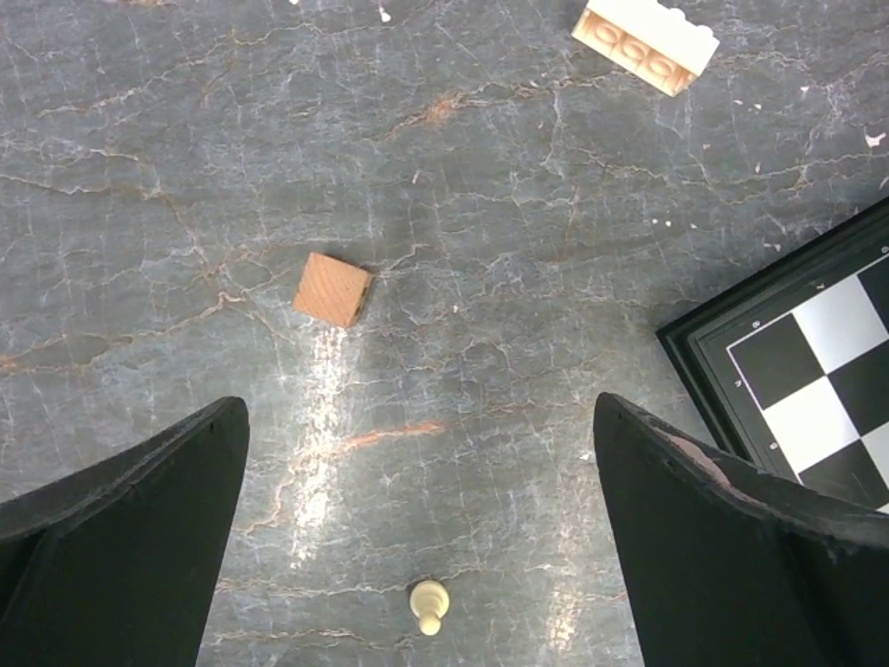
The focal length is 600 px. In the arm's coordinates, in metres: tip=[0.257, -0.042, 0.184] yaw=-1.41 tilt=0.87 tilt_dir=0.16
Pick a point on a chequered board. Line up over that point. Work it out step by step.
Chequered board: pixel (873, 371)
Spot straight below the gripper: (423, 366)
Offset right in the picture ≈ 0.216 m
Offset up in the picture ≈ -0.003 m
Picture right, in the arm's axes = (cos(yaw), sin(yaw)) = (cos(-1.41), sin(-1.41)) = (0.160, -0.987)
Picture up, in the arm's axes = (-sin(yaw), cos(yaw)) = (0.987, 0.160)
Move = offset right × picture right + offset up × picture up = 0.216 × (0.160, -0.987) + (-0.003) × (0.987, 0.160) = (0.032, -0.214) m
Goal = tip + move = (0.257, -0.042) + (0.032, -0.214) = (0.289, -0.256) m
Length of the move = √(0.032² + (-0.214)²) = 0.216 m
Lined up before the move (within 0.02 m)? 0.216 ≥ 0.02, so no
